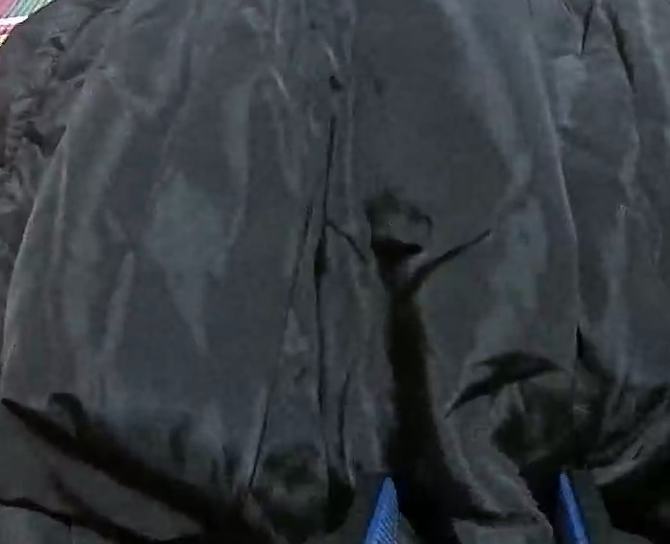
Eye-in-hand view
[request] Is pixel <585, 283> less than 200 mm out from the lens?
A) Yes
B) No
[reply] A
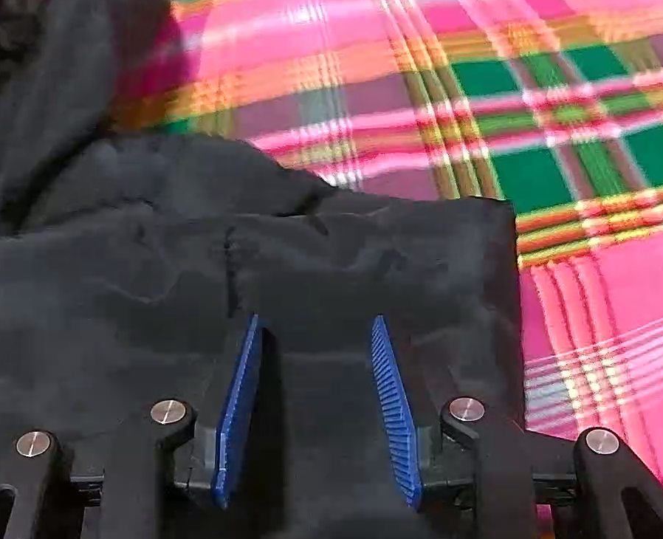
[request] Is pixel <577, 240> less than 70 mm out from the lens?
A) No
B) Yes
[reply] A
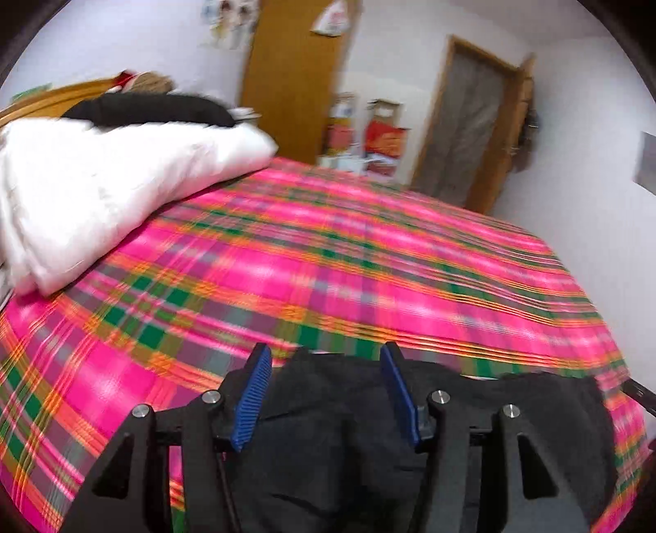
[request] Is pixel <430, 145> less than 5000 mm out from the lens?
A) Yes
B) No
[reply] A
